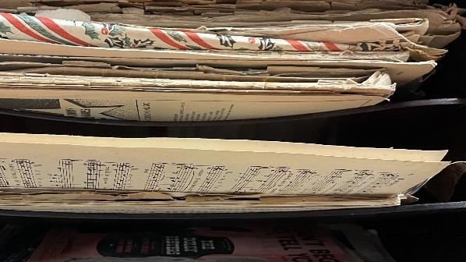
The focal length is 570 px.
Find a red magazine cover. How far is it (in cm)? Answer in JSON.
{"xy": [195, 247], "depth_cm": 39.3}
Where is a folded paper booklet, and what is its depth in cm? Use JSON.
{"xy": [166, 166], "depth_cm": 31.2}
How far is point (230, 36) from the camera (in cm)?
29.7
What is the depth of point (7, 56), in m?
0.296
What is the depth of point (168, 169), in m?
0.315
